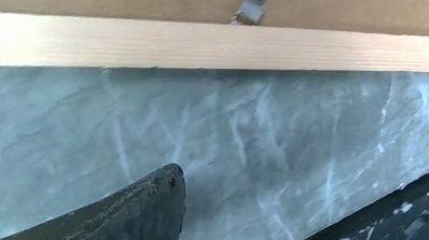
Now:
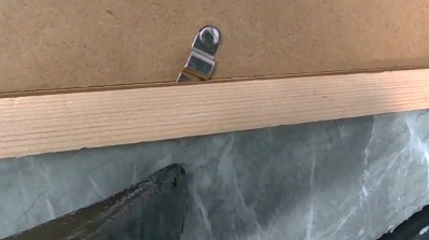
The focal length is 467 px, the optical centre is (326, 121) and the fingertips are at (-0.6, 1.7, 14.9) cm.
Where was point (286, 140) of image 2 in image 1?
[315, 91]
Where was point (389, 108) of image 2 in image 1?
[406, 67]
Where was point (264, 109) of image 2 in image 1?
[301, 53]
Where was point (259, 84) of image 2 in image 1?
[297, 32]
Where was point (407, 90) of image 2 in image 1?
[423, 54]
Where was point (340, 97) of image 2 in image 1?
[364, 52]
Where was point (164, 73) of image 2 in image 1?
[220, 15]
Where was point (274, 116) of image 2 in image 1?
[308, 61]
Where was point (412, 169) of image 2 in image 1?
[423, 133]
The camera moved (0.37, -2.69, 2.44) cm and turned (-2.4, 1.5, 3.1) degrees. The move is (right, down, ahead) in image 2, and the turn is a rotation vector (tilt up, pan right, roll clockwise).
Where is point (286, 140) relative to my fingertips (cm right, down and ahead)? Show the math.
Same point in image 1: (315, 91)
Lens distortion: small
With the camera's turn undone = (315, 91) rotated by (2.4, -1.5, -3.1) degrees = (301, 72)
Parallax in y = 72 - 140 = -68 px
Pixels from centre = 72 - 121 = -49 px
Depth = (focal length * move down - pixels from centre * move ahead) / parallax = (467 * (-2.69) - (-49) * 2.44) / (-68) = (-1256.23 - (-119.56)) / (-68) = -1136.67 / (-68) = 16.7 cm
Right of the camera = (x - centre x) * depth / focal length = (286 - 326) * 16.7 / 467 = -1.4 cm
Down from the camera = (y - centre y) * depth / focal length = (140 - 121) * 16.7 / 467 = 0.7 cm
Offset = (right, down, depth) - fingertips = (-1.4, 0.7, 16.7) - (-0.6, 1.7, 14.9) = (-0.8, -1.0, 1.8) cm
Between the fingers? no
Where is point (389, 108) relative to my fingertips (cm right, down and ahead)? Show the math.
Same point in image 1: (406, 67)
Lens distortion: small
With the camera's turn undone = (406, 67) rotated by (2.4, -1.5, -3.1) degrees = (390, 43)
Parallax in y = 43 - 108 = -65 px
Pixels from centre = 43 - 121 = -78 px
Depth = (focal length * move down - pixels from centre * move ahead) / parallax = (467 * (-2.69) - (-78) * 2.44) / (-65) = (-1256.23 - (-190.32)) / (-65) = -1065.91 / (-65) = 16.4 cm
Right of the camera = (x - centre x) * depth / focal length = (389 - 326) * 16.4 / 467 = 2.2 cm
Down from the camera = (y - centre y) * depth / focal length = (108 - 121) * 16.4 / 467 = -0.5 cm
Offset = (right, down, depth) - fingertips = (2.2, -0.5, 16.4) - (-0.6, 1.7, 14.9) = (2.8, -2.2, 1.5) cm
Between the fingers? no
